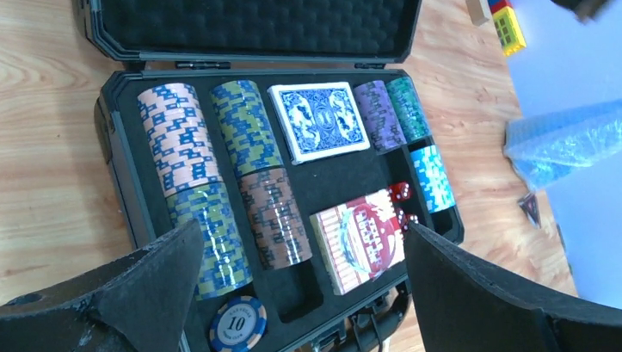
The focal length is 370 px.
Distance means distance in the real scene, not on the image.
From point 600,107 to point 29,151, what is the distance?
0.739 metres

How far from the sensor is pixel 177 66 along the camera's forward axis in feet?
0.845

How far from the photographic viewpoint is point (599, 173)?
0.742 metres

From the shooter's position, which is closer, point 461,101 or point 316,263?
point 316,263

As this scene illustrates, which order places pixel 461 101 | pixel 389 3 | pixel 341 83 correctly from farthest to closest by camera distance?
pixel 461 101 > pixel 389 3 > pixel 341 83

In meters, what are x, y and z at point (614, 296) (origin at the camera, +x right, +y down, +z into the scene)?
(0.602, 0.239, 0.732)

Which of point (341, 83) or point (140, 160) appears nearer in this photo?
point (140, 160)

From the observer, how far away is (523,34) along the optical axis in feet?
2.744

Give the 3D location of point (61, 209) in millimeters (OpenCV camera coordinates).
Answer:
(-162, 22, 236)

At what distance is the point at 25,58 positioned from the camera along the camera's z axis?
0.246 m

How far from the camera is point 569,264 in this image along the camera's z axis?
0.786 m

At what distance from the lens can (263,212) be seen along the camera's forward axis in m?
0.254

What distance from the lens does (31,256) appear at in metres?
0.220

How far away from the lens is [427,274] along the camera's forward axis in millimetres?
120

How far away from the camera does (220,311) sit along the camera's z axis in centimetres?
23.4

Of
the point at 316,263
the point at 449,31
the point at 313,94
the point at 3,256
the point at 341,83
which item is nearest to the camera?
the point at 3,256

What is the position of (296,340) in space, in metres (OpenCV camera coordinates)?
(-0.010, 0.114, 0.255)

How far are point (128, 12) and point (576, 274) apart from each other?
922 mm

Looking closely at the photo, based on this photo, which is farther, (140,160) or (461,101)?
(461,101)

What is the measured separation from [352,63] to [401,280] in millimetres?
224

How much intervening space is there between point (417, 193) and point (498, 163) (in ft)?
1.117

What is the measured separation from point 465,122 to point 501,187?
0.417ft

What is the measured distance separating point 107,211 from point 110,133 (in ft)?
0.191
